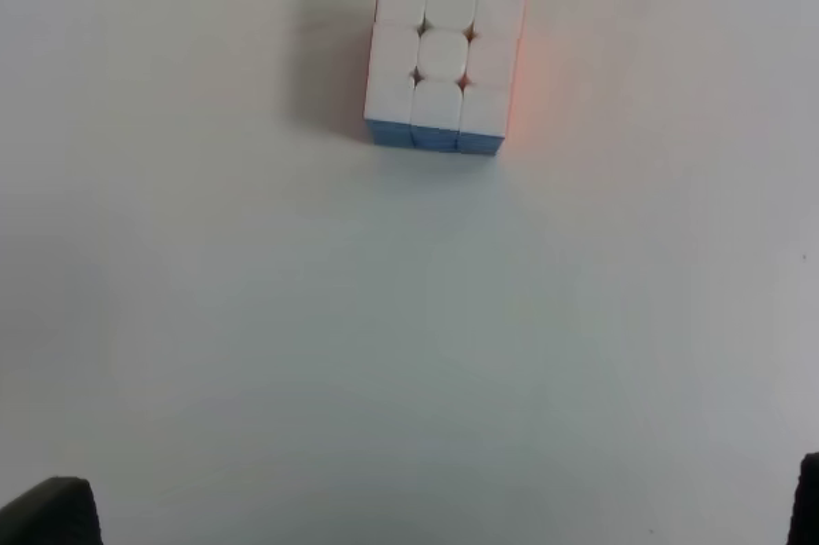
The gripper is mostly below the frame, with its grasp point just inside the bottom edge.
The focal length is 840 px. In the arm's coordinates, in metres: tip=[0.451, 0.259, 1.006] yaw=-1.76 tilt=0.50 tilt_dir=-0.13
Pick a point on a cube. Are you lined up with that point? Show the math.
Cube: pixel (439, 76)
Where the gripper would land: (448, 444)
Error right in the picture ≈ 0.001 m
Error up in the picture ≈ 0.143 m
Picture right, in the arm's axes = (cos(yaw), sin(yaw)) = (cos(-1.76), sin(-1.76)) = (-0.188, -0.982)
Picture up, in the arm's axes = (-sin(yaw), cos(yaw)) = (0.982, -0.188)
Move = error right · picture right + error up · picture up = 0.001 · (-0.188, -0.982) + 0.143 · (0.982, -0.188) = (0.140, -0.028) m
New position = tip + move = (0.451, 0.259) + (0.140, -0.028) = (0.591, 0.231) m
Distance to move = √(0.140² + (-0.028)²) = 0.143 m
Lined up (within 0.02 m)? 0.143 ≥ 0.02, so no
